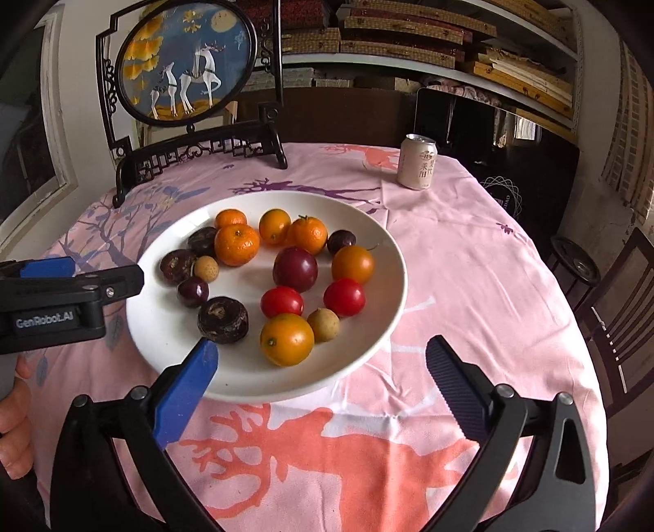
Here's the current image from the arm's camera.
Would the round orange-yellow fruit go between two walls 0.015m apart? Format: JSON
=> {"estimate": false}
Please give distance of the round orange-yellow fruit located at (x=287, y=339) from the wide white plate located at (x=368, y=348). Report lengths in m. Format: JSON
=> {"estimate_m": 0.050}
